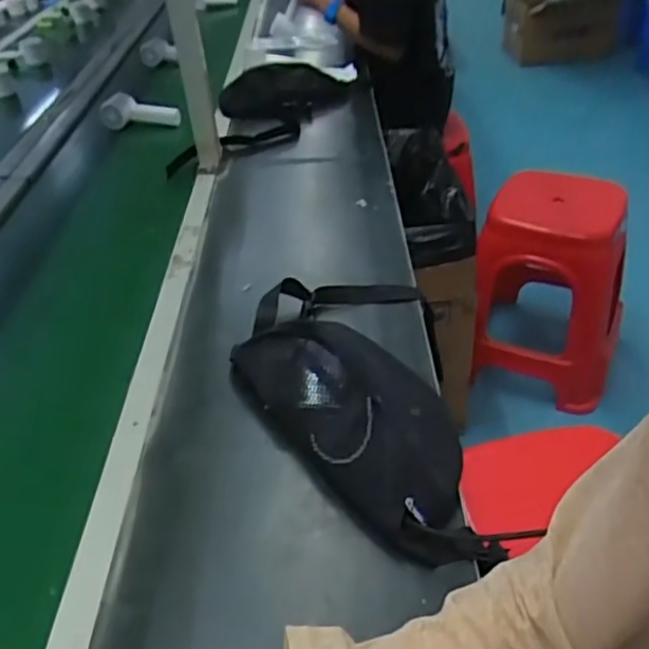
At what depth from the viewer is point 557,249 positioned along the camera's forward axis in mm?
1452

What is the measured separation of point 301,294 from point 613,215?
0.957 meters

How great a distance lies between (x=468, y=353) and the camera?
4.645 feet

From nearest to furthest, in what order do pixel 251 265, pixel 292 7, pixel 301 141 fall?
pixel 251 265 → pixel 301 141 → pixel 292 7

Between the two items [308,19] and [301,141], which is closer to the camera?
[301,141]

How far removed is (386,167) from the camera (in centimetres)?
111.7

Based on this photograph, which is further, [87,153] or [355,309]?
[87,153]

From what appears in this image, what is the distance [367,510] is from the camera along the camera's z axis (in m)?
0.569

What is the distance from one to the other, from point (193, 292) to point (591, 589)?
607mm

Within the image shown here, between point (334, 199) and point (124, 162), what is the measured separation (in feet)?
1.655

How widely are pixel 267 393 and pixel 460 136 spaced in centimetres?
154.5

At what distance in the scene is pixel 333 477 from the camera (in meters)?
0.606

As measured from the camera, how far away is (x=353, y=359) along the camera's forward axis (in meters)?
0.652

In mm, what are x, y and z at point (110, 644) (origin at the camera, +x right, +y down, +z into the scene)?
(-162, 241, 485)

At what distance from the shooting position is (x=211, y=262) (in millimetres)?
896

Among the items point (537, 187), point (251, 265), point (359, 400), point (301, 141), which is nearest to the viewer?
point (359, 400)

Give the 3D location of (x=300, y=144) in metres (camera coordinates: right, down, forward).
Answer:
(-0.045, -0.340, 1.211)

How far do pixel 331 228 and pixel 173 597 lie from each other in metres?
0.637

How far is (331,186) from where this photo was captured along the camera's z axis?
110.4 cm

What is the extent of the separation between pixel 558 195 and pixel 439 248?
469mm

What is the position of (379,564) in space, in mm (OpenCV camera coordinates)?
(46, 200, 536)

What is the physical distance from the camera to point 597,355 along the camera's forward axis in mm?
1588

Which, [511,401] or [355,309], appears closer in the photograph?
[355,309]
